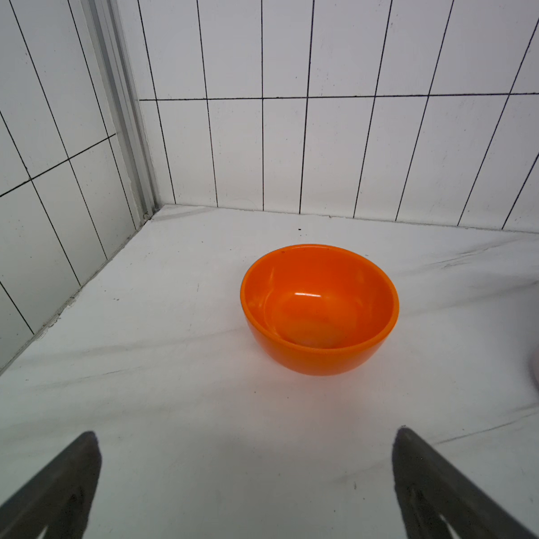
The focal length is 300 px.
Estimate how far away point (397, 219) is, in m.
0.427
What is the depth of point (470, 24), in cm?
30.1
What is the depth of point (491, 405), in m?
0.203
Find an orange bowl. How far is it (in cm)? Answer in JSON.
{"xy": [319, 300], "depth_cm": 26.6}
